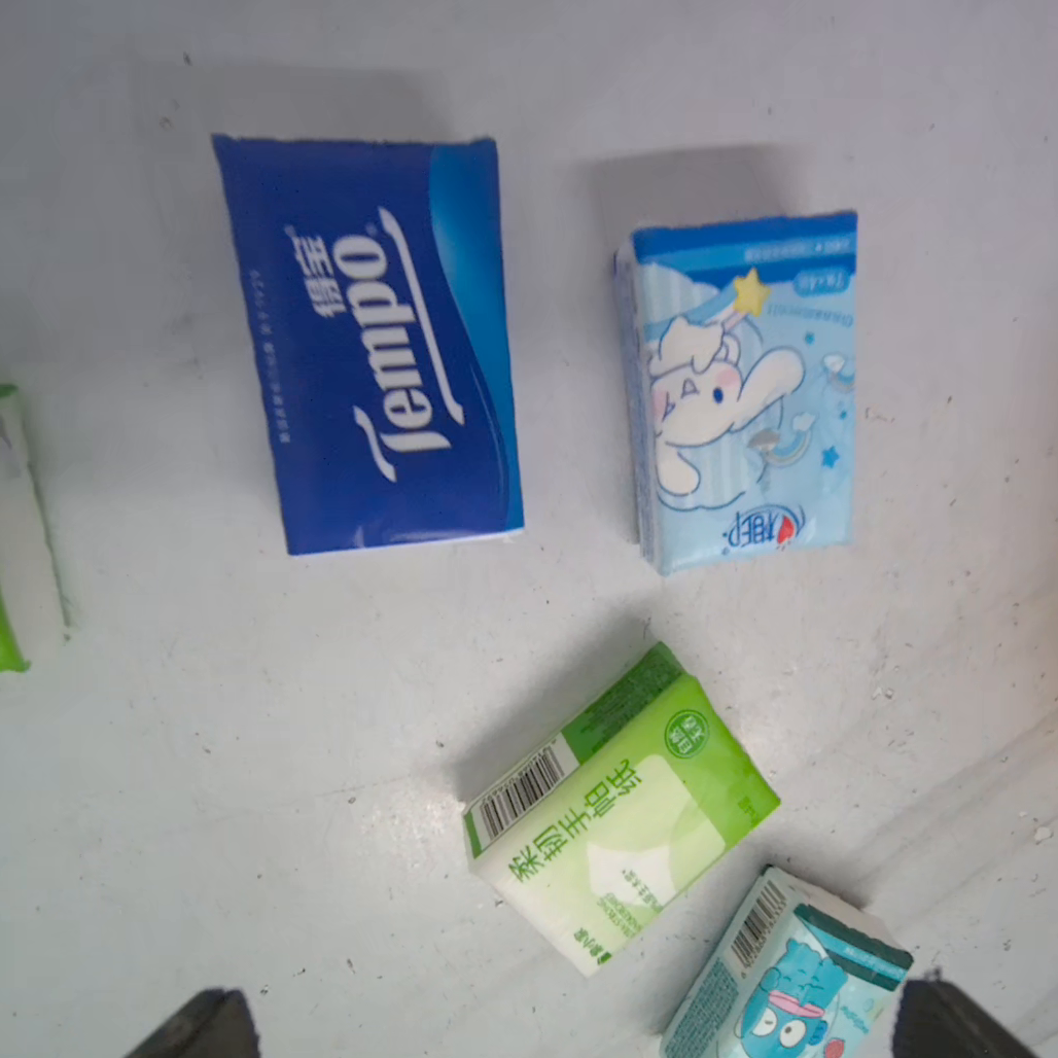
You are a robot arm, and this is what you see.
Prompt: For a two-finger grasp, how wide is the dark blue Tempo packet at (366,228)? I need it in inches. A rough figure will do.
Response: The dark blue Tempo packet at (366,228): about 2 inches.

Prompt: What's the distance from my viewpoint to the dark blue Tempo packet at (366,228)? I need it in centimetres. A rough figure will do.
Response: The depth is 13 centimetres.

